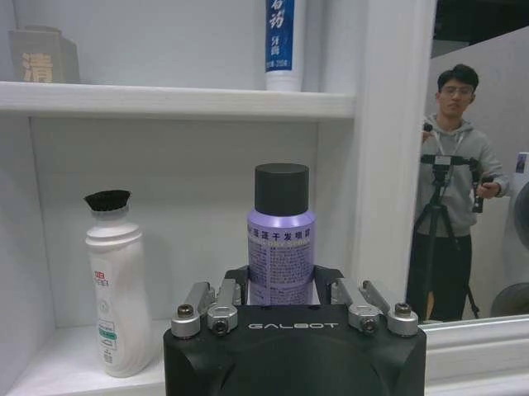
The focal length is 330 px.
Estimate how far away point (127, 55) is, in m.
0.272
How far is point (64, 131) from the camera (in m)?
0.283
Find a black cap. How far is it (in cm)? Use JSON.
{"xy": [112, 200], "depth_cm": 24.0}
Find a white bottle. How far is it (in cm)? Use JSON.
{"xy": [114, 242], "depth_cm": 23.6}
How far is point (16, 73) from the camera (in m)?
0.229
